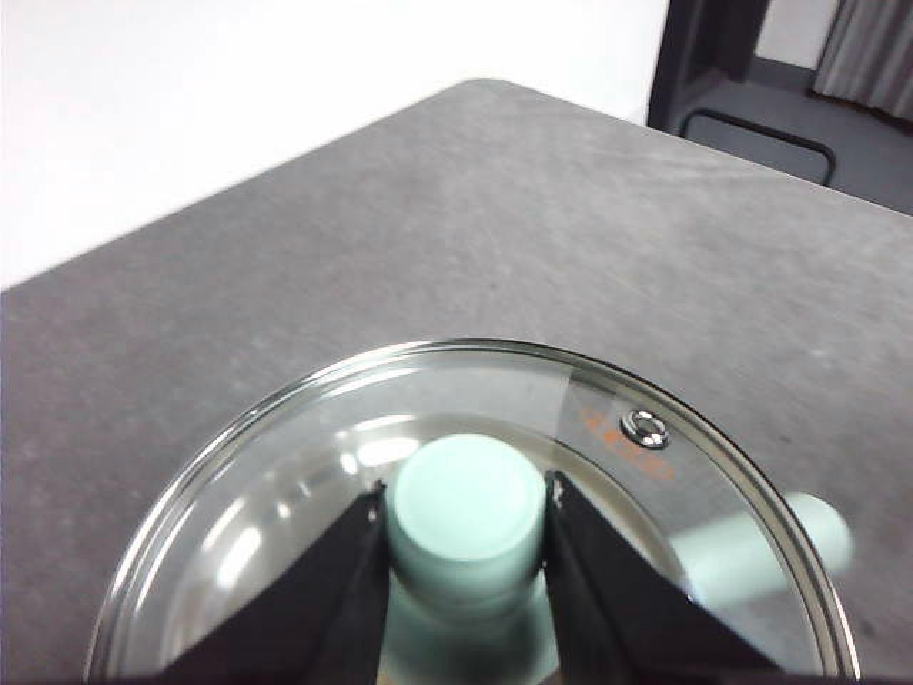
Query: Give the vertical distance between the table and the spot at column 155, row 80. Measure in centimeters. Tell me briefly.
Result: Its height is 11.4 cm.
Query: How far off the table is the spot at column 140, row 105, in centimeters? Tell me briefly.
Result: Its height is 9.9 cm.
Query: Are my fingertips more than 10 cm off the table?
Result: Yep.
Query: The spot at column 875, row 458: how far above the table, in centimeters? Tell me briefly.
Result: It's 0.0 cm up.
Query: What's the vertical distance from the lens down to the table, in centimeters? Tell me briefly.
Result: It's 33.3 cm up.
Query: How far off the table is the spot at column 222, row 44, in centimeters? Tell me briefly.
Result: It's 12.6 cm up.
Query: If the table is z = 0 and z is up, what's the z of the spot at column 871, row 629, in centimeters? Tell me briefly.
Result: It's 0.0 cm up.
